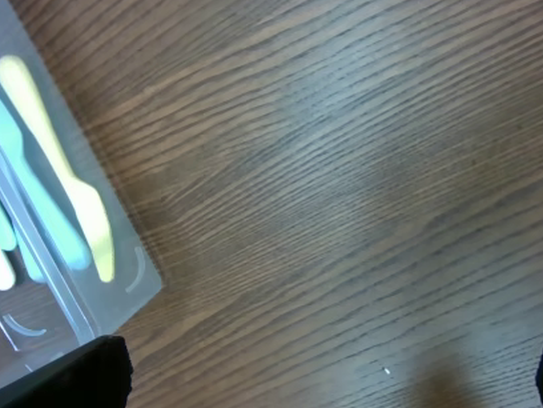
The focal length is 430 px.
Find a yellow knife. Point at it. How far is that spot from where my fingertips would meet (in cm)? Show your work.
Where the fingertips would meet: pixel (326, 361), depth ≈ 9.5 cm
Yellow knife: pixel (13, 72), depth ≈ 30.3 cm
Forward = object depth - fingertip depth = 30.3 - 9.5 = 20.8 cm
Right of the fingertips ≈ -22.2 cm
Down from the fingertips ≈ -12.7 cm
Total distance = √(forward² + right² + down²) = √(20.8² + (-22.2)² + (-12.7)²) = 33.0 cm
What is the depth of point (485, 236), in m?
0.284
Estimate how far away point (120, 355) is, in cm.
9.4
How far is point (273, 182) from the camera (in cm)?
30.1
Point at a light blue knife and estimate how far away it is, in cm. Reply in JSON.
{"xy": [72, 250], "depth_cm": 32.6}
